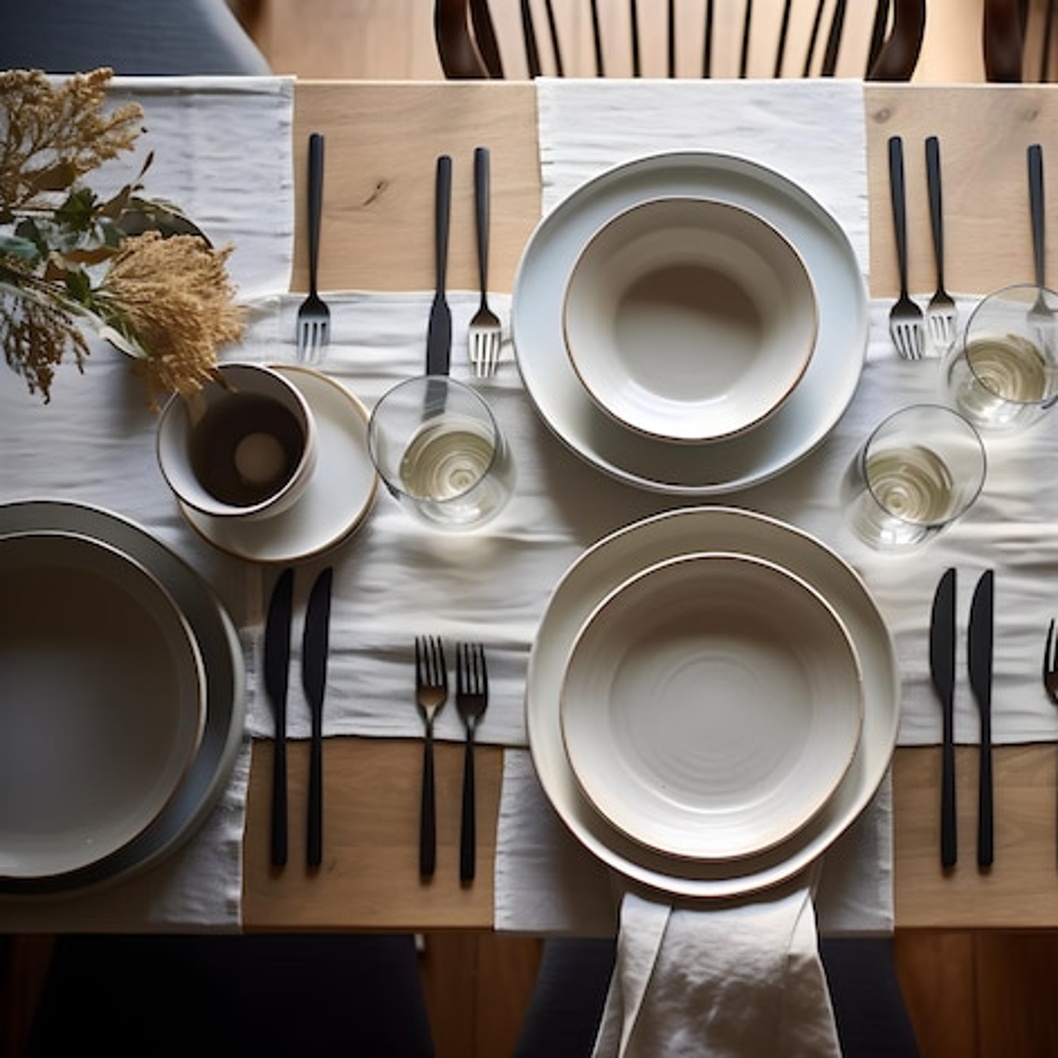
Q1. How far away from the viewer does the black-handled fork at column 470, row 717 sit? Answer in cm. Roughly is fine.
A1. Close to 133 centimetres.

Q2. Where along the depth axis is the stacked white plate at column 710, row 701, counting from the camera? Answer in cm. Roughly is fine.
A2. Close to 132 centimetres.

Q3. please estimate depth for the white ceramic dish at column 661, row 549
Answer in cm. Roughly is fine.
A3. Approximately 134 centimetres.

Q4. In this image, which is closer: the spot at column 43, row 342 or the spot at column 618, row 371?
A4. It looks like the spot at column 43, row 342 is nearer.

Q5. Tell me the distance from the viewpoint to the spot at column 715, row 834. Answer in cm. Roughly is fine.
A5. The camera is 130 centimetres from the spot at column 715, row 834.

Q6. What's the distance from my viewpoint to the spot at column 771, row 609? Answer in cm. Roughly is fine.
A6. 132 centimetres from the camera.

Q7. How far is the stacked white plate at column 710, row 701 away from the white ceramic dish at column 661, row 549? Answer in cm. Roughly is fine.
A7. approx 12 centimetres

